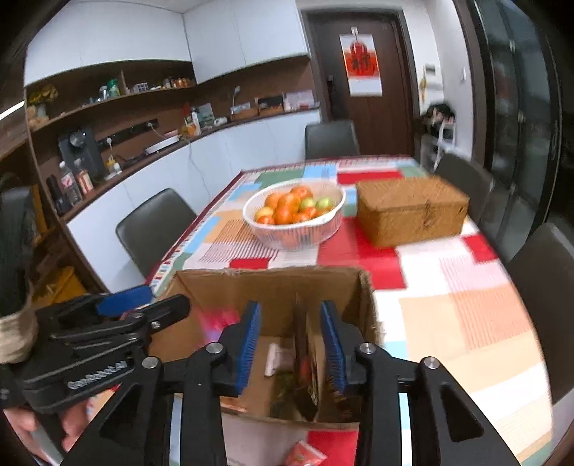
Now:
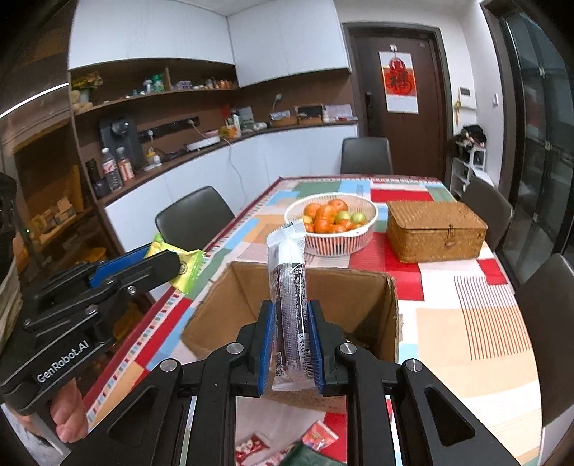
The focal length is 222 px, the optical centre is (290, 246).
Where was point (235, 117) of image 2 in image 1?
[194, 114]
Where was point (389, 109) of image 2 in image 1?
[352, 93]
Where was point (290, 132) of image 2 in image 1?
[251, 124]
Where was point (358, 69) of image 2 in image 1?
[318, 54]
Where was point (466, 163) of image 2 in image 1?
[436, 140]
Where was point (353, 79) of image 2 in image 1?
[313, 65]
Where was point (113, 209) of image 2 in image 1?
[74, 224]
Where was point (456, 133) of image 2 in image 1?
[422, 111]
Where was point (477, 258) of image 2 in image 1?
[460, 235]
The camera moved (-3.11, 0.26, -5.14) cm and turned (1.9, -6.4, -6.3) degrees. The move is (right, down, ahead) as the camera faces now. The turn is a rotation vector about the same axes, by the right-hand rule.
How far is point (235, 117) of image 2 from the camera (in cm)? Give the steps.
Same point in image 1: (194, 114)
Lens distortion: too large to triangulate
Estimated depth ≈ 157.6 cm
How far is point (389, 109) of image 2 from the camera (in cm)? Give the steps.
Same point in image 1: (352, 93)
Lens distortion: too large to triangulate
Estimated depth ≈ 174.4 cm
